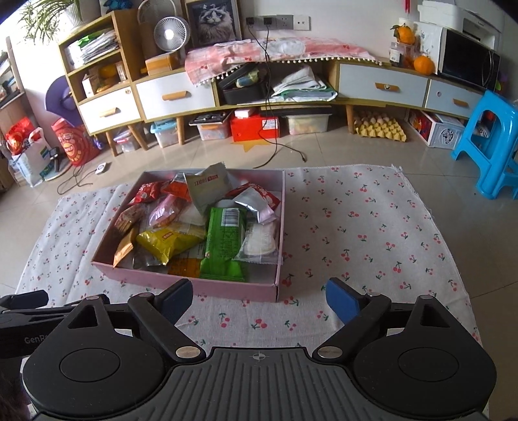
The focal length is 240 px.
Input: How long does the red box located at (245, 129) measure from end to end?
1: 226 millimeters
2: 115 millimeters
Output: 1
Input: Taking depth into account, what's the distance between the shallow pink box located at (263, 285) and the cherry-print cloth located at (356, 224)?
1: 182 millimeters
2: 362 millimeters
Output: 1
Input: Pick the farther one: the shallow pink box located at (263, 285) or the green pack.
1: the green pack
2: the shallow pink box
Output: 1
